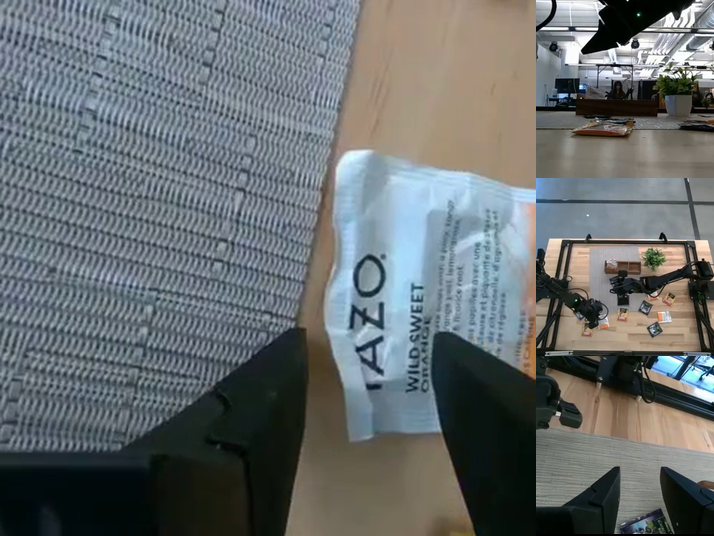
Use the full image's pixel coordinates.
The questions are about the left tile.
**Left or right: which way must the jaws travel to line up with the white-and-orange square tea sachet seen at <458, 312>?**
right

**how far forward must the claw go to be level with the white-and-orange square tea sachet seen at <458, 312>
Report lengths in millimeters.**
~14 mm

